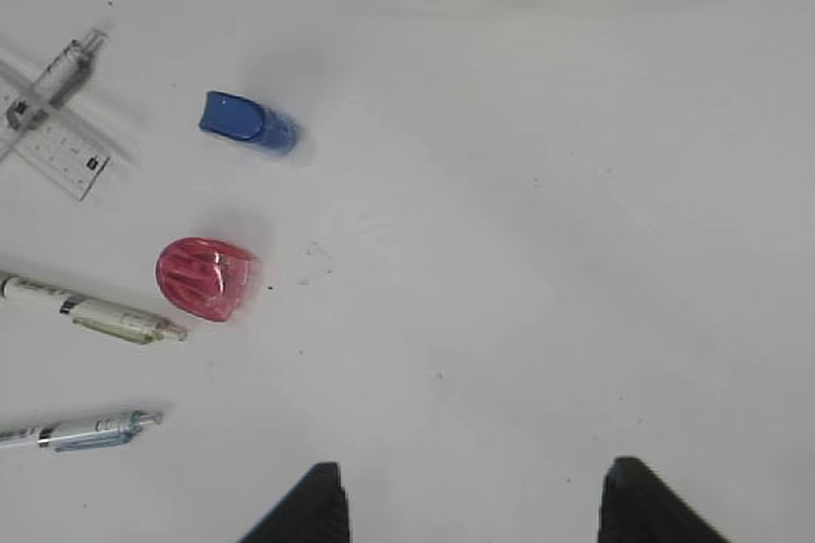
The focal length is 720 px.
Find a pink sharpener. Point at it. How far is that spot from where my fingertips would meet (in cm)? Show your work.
Where the fingertips would meet: pixel (470, 481), depth ≈ 12.1 cm
Pink sharpener: pixel (208, 278), depth ≈ 35.1 cm
Forward = object depth - fingertip depth = 35.1 - 12.1 = 23.0 cm
Right of the fingertips ≈ -12.9 cm
Down from the fingertips ≈ -5.0 cm
Straight-line distance = √(forward² + right² + down²) = √(23.0² + (-12.9)² + (-5.0)²) = 26.8 cm
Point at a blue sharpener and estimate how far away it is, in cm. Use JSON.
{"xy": [249, 122], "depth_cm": 32.3}
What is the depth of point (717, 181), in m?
0.337
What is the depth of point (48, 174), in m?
0.370
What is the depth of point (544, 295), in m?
0.348
